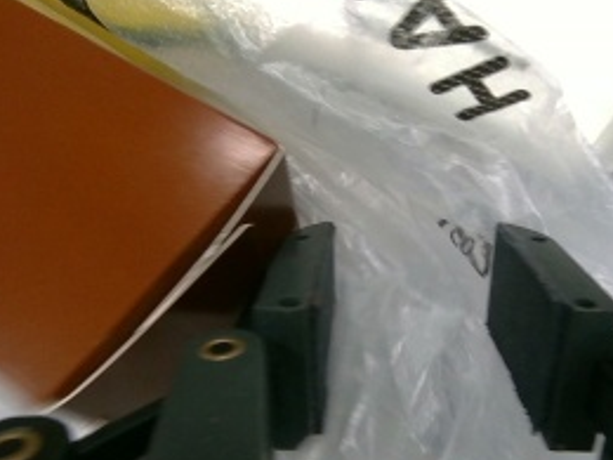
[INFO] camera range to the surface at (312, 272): 8 cm
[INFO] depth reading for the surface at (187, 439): 5 cm
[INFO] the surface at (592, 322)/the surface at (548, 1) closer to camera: The surface at (592, 322)
